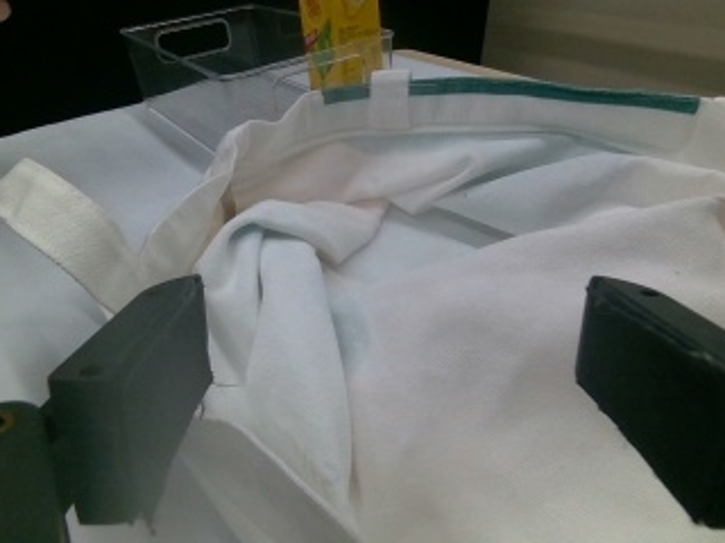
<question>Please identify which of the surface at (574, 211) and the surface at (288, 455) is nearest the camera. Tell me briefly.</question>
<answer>The surface at (288, 455) is in front.</answer>
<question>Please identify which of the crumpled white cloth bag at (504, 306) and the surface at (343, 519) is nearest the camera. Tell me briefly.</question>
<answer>The surface at (343, 519) is in front.</answer>
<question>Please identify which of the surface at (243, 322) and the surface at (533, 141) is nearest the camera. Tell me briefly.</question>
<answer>The surface at (243, 322) is in front.</answer>
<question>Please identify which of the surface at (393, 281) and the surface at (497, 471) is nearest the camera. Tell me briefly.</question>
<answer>The surface at (497, 471) is in front.</answer>
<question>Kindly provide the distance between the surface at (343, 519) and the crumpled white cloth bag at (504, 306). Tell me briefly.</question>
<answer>Estimated: 82mm.</answer>
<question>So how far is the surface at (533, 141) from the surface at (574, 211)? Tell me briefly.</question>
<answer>Straight line: 54mm.</answer>
